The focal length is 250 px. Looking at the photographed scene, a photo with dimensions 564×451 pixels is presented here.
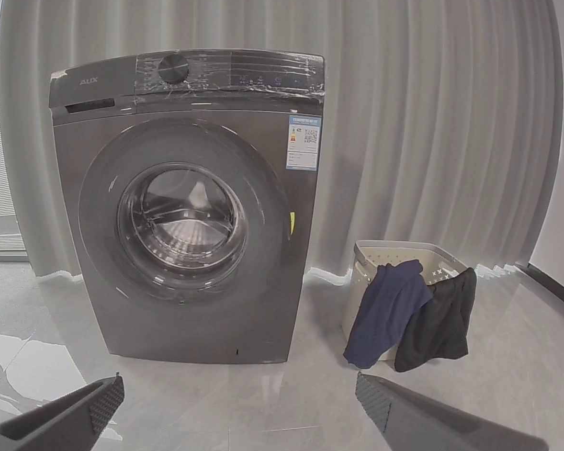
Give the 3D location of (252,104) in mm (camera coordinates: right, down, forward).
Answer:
(-51, -234, 460)

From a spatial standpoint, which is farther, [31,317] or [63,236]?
[63,236]

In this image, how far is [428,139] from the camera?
1.141 m

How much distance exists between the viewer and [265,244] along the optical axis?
0.571 m

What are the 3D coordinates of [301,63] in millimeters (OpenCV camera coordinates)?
(48, -316, 452)

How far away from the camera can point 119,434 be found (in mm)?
404

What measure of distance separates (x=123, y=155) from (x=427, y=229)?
144.7 cm

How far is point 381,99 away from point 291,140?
815 millimetres

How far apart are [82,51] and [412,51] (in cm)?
137.8

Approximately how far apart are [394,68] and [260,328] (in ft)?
3.939

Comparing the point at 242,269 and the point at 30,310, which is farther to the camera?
the point at 30,310

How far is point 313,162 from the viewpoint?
0.523 meters

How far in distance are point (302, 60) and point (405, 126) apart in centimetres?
80.3

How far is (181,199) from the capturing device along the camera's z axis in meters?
0.527

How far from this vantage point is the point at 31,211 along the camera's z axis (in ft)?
2.729

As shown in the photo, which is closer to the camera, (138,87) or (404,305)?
(138,87)

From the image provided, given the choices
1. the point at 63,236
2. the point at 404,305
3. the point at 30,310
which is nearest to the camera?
the point at 404,305

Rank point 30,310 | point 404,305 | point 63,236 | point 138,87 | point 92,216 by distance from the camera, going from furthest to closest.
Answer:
1. point 63,236
2. point 30,310
3. point 404,305
4. point 92,216
5. point 138,87

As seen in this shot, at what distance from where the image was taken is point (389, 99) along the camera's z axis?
106.8 centimetres

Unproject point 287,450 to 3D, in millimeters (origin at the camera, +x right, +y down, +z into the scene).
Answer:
(39, 535, 465)

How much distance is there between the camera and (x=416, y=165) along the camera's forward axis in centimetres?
120.0

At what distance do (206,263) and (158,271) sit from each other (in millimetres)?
125

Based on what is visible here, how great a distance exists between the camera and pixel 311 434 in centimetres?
51.5
